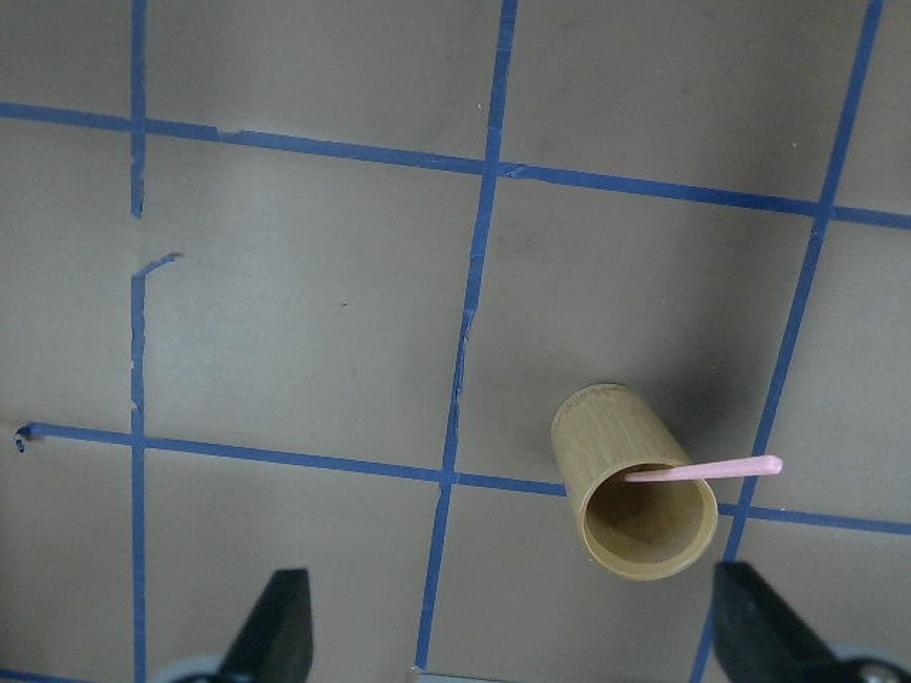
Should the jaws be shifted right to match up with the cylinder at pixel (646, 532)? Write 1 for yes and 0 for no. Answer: 1
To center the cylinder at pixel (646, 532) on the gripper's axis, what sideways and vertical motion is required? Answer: right by 4.4 in and down by 3.9 in
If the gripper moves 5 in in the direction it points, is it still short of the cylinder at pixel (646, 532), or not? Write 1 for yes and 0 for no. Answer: 1
